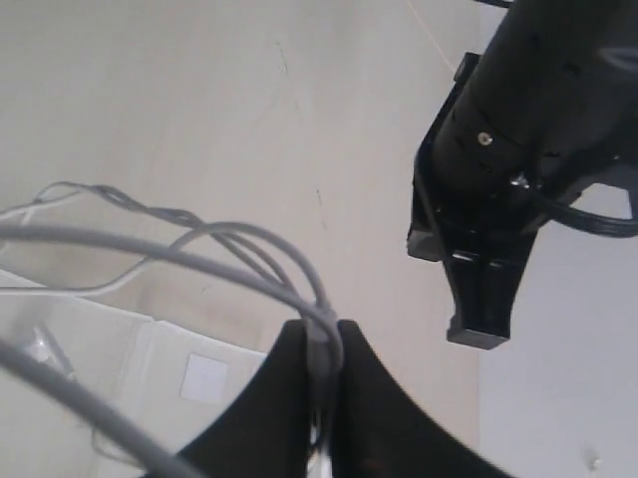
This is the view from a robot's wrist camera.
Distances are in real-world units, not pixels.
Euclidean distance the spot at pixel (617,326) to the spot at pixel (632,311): 2 cm
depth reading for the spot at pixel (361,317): 44 cm
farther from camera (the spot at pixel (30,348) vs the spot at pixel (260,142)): the spot at pixel (260,142)
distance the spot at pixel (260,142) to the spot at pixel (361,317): 18 cm
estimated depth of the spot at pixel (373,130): 51 cm
